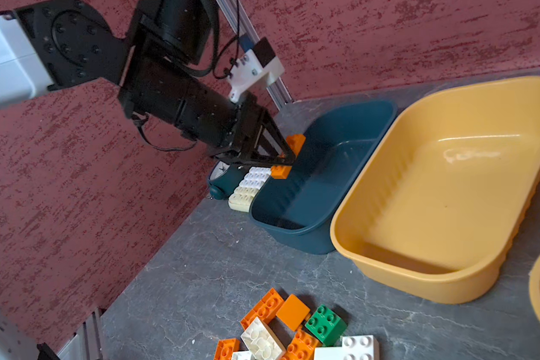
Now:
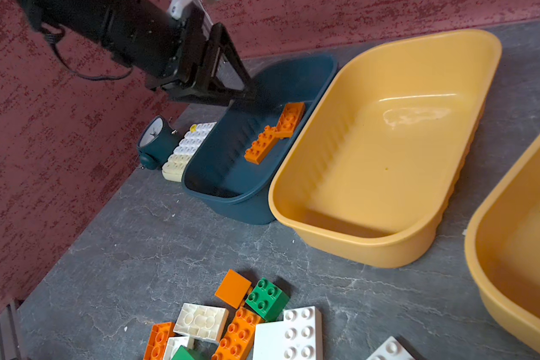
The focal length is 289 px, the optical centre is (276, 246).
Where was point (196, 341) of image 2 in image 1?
[257, 358]
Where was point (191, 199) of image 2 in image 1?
[253, 227]
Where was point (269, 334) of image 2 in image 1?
[327, 358]
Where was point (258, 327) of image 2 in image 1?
[316, 350]
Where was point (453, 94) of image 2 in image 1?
[517, 135]
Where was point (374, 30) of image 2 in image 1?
[432, 72]
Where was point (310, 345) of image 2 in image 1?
out of view
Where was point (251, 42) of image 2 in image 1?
[311, 85]
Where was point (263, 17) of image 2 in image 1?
[323, 64]
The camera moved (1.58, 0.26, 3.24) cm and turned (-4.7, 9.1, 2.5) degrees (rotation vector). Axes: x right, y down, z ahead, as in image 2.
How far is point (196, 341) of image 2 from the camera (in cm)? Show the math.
In image 1: (257, 358)
Lens distortion: small, but non-square pixels can throw off triangulation
Depth by eye ~ 33.5 cm
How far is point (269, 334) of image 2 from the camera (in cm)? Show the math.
In image 1: (327, 358)
Lens distortion: small, but non-square pixels can throw off triangulation
Depth by eye ~ 27.6 cm
